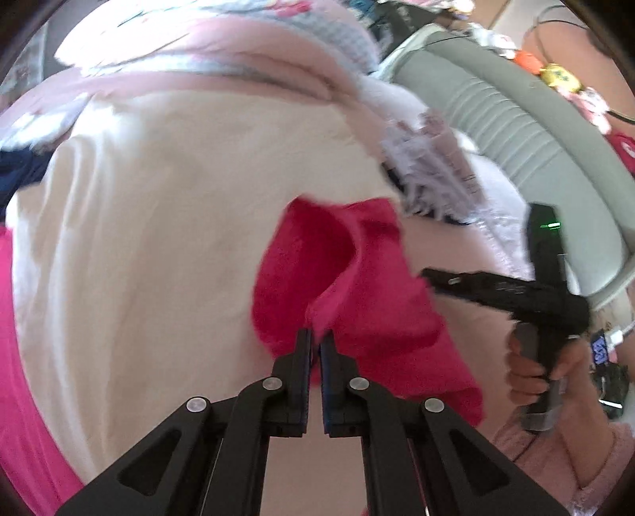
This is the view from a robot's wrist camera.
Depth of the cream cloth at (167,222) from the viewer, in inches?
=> 7 inches
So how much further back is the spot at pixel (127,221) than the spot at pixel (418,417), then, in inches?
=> 4 inches
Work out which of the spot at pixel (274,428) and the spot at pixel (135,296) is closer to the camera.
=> The spot at pixel (274,428)
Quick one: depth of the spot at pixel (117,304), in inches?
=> 5 inches
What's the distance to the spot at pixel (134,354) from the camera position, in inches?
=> 5 inches
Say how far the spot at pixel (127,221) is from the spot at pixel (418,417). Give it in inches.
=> 10 inches
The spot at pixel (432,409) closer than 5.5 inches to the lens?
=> Yes
